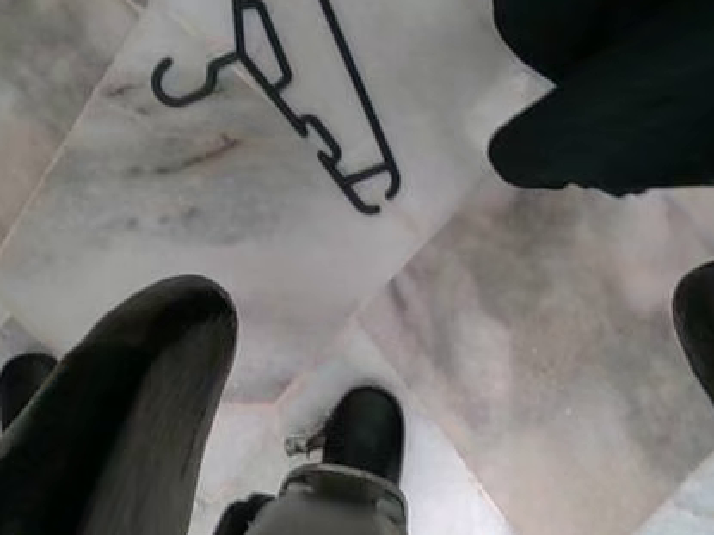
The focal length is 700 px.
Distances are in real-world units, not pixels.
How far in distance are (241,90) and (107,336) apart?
594mm

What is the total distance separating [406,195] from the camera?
2.056 feet

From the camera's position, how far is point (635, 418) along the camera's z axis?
610mm

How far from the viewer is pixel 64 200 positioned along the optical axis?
2.117 feet

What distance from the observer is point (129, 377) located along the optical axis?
68 millimetres

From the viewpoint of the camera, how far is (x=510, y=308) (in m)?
0.62

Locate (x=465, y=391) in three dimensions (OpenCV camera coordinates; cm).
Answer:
(9.7, 11.1, 61.8)

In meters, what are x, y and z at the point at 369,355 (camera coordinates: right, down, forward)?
(0.011, 0.079, 0.623)

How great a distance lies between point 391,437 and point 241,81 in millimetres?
348

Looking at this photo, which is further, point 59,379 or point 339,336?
point 339,336

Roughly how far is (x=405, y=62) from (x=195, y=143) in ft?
0.68

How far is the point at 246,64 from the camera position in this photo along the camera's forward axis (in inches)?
25.19

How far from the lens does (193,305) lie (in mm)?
90

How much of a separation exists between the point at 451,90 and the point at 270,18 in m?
0.18

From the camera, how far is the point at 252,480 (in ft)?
2.04

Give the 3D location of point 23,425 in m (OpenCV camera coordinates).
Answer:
(-0.032, 0.015, 0.065)

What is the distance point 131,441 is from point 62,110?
0.66 metres

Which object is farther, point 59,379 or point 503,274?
point 503,274

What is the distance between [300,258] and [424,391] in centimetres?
16.3

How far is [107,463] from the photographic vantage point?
2.43 inches
